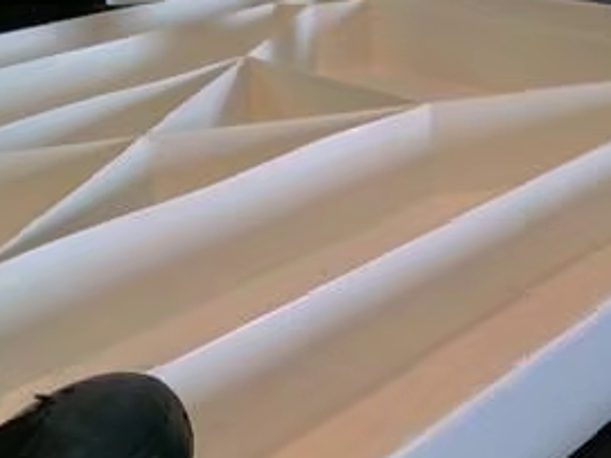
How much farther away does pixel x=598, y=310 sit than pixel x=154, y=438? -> 7.9 cm
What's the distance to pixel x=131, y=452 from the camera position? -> 8.6 cm
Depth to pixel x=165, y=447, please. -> 9.4 cm
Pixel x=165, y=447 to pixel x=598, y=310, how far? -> 10.5 cm
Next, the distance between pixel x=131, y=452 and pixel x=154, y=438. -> 0.6 cm
